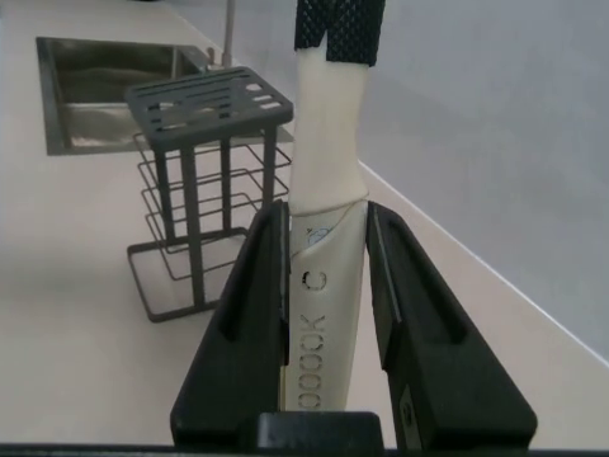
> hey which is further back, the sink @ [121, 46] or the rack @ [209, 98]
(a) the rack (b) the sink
b
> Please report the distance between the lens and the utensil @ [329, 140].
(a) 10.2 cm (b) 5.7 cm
a
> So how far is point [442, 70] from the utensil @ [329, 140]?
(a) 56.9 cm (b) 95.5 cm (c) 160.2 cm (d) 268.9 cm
a
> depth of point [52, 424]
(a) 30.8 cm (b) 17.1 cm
a
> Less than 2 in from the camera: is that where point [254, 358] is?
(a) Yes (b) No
b
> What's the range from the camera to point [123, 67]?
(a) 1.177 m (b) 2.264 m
a
